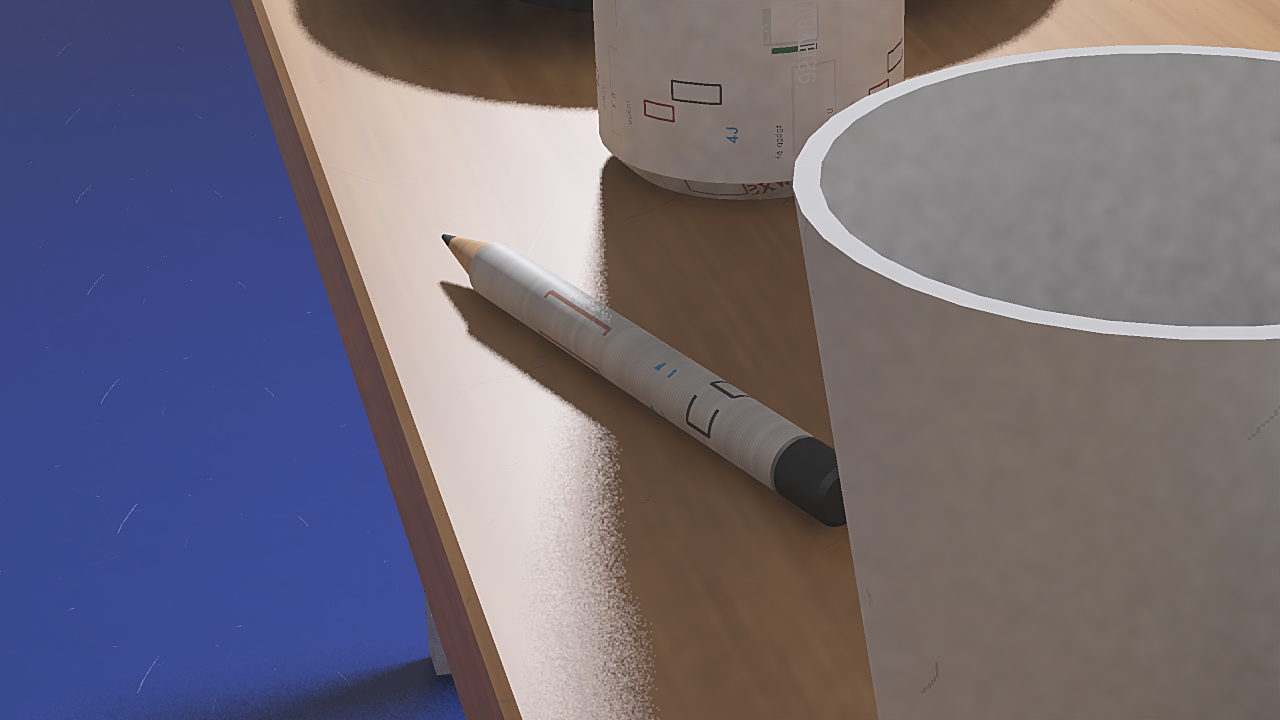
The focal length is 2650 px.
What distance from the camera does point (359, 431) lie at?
2.49m

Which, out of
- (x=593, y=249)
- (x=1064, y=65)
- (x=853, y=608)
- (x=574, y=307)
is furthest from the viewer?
(x=593, y=249)

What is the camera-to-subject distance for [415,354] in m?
0.48

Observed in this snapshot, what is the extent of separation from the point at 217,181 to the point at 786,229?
2.60m

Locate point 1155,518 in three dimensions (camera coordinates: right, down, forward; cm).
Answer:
(5.2, 1.6, 26.9)

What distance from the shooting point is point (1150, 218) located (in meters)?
0.34

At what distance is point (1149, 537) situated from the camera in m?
0.27

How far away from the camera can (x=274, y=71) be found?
635mm

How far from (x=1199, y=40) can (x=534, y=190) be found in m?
0.17

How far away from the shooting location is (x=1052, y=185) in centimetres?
33.4

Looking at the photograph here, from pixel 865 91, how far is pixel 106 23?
10.478 ft

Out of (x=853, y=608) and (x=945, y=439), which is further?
(x=853, y=608)

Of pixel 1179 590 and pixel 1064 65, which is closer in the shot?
pixel 1179 590

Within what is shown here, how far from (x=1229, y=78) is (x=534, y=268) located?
0.18 m

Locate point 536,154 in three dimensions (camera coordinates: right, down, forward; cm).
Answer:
(-2.2, -4.4, 56.8)

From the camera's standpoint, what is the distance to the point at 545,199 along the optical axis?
545mm

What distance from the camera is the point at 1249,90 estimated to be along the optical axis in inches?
12.93
